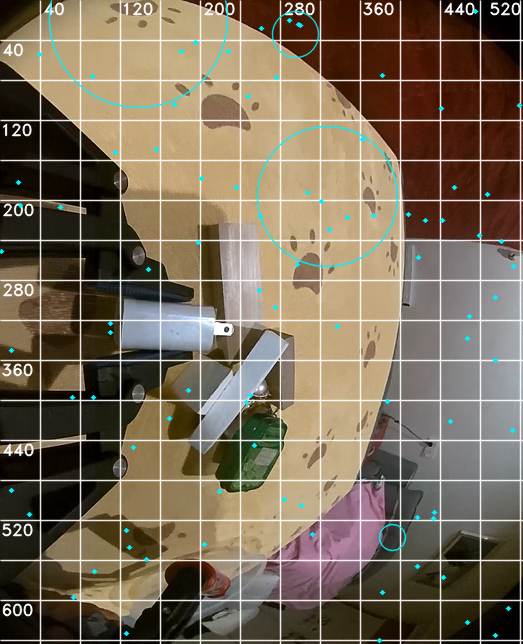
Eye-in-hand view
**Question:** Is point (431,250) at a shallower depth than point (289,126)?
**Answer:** Nope.

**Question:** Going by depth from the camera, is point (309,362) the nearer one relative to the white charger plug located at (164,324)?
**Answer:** Nope.

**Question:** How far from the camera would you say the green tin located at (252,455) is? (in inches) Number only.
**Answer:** 6.2

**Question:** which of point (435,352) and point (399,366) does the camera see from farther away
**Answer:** point (399,366)

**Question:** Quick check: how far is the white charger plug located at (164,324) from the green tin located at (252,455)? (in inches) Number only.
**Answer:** 4.6

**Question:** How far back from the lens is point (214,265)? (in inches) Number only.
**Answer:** 5.9

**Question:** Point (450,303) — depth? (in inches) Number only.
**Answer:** 45.9

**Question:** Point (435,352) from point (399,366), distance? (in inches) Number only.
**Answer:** 11.0

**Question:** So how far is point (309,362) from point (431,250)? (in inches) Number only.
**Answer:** 61.4

